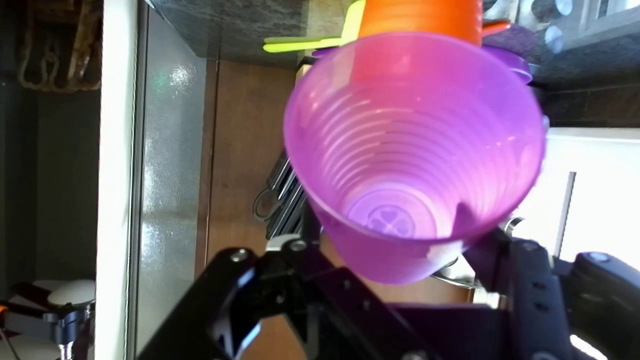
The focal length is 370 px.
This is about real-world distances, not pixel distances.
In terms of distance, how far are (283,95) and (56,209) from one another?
3128 millimetres

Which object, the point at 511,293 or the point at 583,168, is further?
the point at 583,168

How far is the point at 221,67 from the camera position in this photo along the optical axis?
0.68 m

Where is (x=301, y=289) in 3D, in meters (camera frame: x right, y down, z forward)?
(-0.006, 0.032, 0.109)

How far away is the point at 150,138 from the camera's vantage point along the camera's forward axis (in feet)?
2.33

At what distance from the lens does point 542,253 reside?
11.8cm

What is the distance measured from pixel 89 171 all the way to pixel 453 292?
9.975 feet

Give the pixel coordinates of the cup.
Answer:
(410, 149)

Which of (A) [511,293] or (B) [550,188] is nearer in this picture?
(A) [511,293]

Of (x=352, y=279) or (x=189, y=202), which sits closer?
(x=352, y=279)

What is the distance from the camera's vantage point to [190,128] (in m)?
0.71

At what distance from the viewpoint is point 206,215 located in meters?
0.72

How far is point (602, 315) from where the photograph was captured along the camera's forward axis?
0.12m

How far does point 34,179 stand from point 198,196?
3159 millimetres

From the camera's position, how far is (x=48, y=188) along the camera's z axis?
9.816ft

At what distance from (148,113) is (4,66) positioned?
3.04m

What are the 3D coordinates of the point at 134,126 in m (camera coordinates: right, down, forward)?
(-0.363, -0.107, 0.707)

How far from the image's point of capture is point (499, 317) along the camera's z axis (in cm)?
9.2
